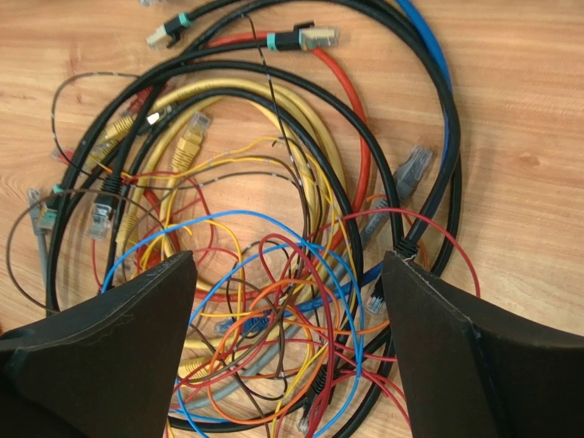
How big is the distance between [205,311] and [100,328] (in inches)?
8.01

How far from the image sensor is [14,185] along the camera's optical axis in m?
0.370

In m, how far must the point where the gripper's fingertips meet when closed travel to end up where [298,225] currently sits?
0.105

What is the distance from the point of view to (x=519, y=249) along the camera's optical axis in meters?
0.206

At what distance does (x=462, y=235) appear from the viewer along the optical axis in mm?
217

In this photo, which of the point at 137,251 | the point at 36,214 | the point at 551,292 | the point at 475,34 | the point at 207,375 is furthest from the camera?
the point at 36,214

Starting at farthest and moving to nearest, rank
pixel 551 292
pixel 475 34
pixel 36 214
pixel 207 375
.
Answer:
pixel 36 214 → pixel 207 375 → pixel 475 34 → pixel 551 292

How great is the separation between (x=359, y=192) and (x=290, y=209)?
49mm

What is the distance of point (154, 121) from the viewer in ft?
0.934

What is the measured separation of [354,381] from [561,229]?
14.0 centimetres

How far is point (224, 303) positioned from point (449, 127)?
18.0 cm

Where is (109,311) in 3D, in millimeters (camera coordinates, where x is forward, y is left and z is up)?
(89, 42, -21)

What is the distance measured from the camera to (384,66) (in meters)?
0.240

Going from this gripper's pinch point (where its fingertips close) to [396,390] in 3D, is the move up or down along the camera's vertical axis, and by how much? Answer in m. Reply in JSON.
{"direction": "down", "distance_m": 0.080}

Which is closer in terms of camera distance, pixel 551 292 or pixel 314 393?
pixel 551 292

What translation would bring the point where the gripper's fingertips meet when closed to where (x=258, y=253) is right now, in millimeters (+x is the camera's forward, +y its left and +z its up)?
(109, 20, -6)

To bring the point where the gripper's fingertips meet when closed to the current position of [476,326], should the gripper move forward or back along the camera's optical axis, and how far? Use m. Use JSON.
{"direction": "back", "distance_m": 0.071}

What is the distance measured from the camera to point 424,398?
4.04 inches

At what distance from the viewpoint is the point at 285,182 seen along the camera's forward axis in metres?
0.260

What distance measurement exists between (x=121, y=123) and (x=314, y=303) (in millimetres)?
191

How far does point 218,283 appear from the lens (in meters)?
0.263

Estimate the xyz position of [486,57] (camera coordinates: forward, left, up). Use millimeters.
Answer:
(218, -109, 90)

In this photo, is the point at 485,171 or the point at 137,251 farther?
the point at 137,251

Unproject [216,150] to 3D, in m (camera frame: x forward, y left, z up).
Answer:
(0.283, 0.054, 0.050)

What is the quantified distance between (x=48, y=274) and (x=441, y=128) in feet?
1.028

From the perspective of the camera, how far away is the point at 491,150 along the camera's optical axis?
214 millimetres
